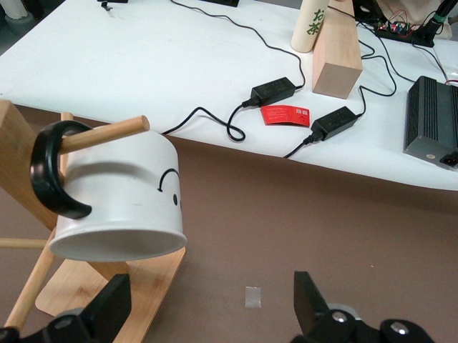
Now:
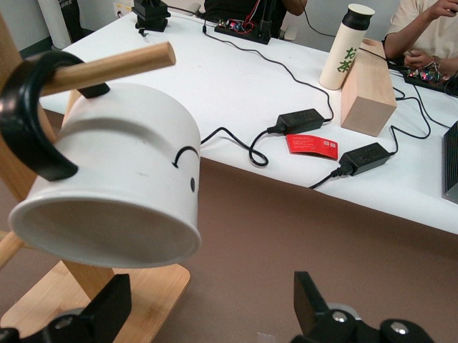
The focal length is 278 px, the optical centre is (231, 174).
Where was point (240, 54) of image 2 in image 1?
[209, 22]
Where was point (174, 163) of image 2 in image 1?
[159, 189]
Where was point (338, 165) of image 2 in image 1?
[310, 132]
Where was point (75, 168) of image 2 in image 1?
[89, 208]
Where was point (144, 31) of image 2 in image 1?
[108, 5]
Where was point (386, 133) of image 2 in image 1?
[355, 94]
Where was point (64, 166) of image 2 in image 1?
[81, 209]
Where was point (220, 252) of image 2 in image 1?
[209, 225]
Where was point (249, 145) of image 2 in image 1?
[226, 121]
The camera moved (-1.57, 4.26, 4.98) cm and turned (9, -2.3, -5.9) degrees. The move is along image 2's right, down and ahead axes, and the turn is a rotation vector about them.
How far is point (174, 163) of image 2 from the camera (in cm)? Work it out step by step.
In image 1: (159, 189)
Lens distortion: small
Corrected for the turn = (159, 189) rotated by (-9, 2.3, 5.9) degrees = (166, 226)
Disparity in y = 226 - 163 = 63 px
Pixels from centre = 226 - 174 = 52 px
Depth = (focal length * move down - pixels from centre * move ahead) / disparity = (278 * 4.26 - 52 * 4.98) / 63 = (1184.28 - 258.96) / 63 = 925.32 / 63 = 14.7 cm
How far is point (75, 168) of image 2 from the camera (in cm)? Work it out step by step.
In image 1: (89, 208)
Lens distortion: small
Corrected for the turn = (89, 208) rotated by (-9, 2.3, 5.9) degrees = (94, 238)
Disparity in y = 238 - 168 = 70 px
Pixels from centre = 238 - 174 = 64 px
Depth = (focal length * move down - pixels from centre * move ahead) / disparity = (278 * 4.26 - 64 * 4.98) / 70 = (1184.28 - 318.72) / 70 = 865.56 / 70 = 12.4 cm
